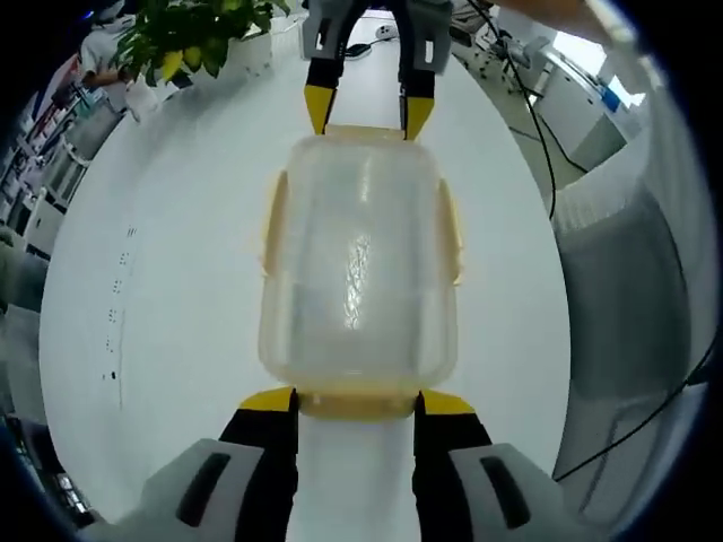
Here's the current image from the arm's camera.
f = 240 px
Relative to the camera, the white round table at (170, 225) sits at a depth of 23.3 cm.
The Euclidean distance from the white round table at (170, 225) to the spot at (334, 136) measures 24.0 cm.
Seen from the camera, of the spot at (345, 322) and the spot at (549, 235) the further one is the spot at (549, 235).
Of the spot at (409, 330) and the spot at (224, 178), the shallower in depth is the spot at (409, 330).
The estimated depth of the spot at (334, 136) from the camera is 16.0 cm.
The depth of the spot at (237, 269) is 21.6 cm.
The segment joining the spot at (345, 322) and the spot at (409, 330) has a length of 4.6 cm.
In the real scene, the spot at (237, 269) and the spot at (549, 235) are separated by 37.3 cm, point to point.
